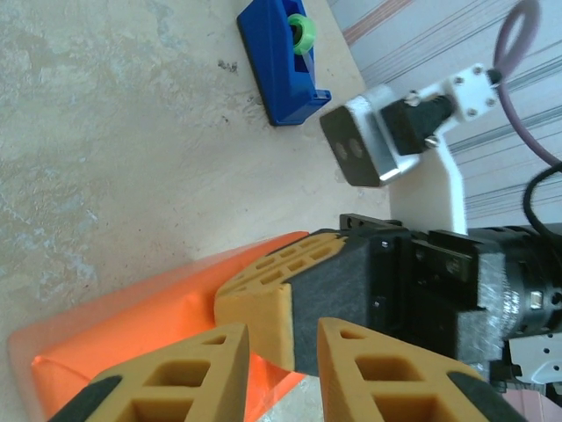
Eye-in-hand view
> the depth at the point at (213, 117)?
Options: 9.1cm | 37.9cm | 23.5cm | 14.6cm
37.9cm
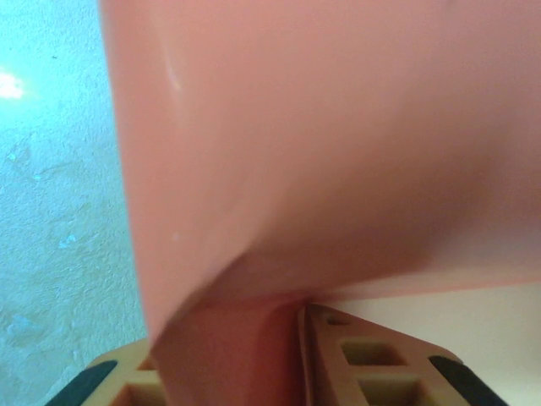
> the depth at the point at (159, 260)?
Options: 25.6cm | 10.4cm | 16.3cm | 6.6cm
10.4cm
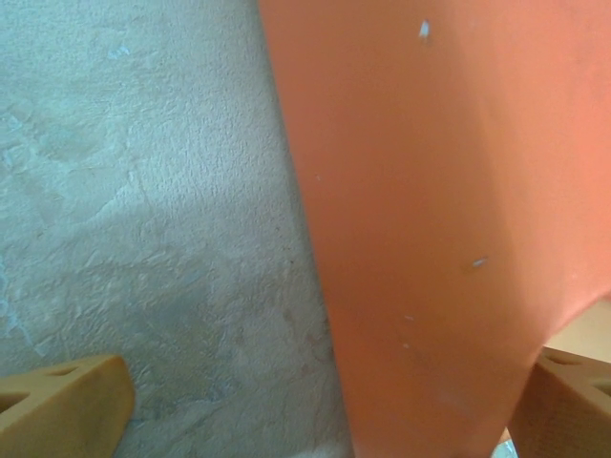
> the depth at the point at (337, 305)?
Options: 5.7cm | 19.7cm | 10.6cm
10.6cm
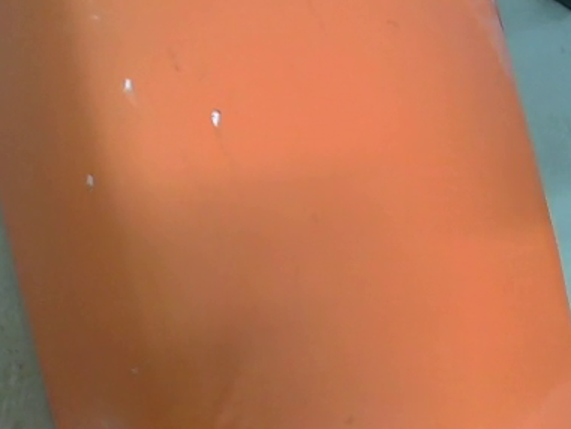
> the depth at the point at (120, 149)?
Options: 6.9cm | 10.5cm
10.5cm
